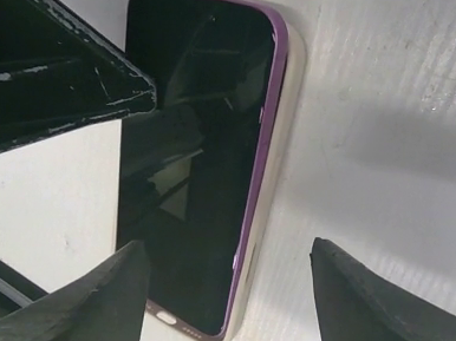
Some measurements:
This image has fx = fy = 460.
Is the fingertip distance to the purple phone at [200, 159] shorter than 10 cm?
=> yes
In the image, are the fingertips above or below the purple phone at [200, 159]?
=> below
